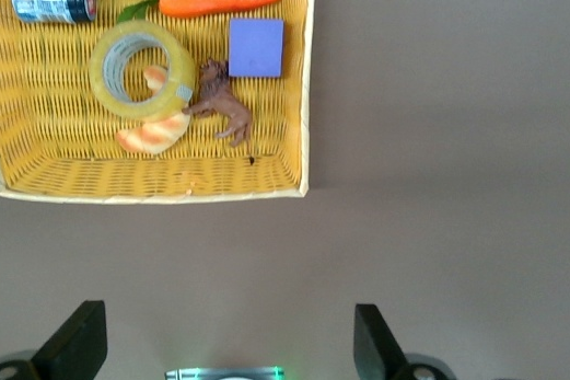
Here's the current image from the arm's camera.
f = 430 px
Facing the camera, which way do I nudge the tape near (129, 37) so it gets nearer the purple block near (255, 37), my left or right?
1) right
2) left
Answer: 2
To shift a digital zoom from framing the tape near (129, 37) to framing the purple block near (255, 37), which horizontal direction must the view pan in the image, right or left?
1) right
2) left
Answer: 1
